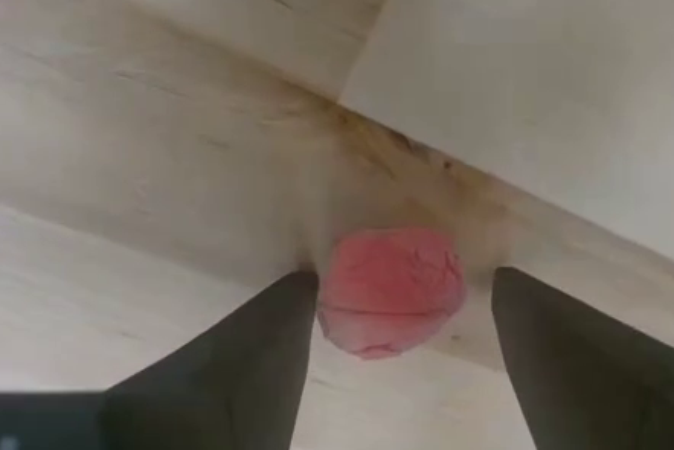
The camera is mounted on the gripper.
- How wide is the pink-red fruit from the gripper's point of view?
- Approx. 2.8 cm
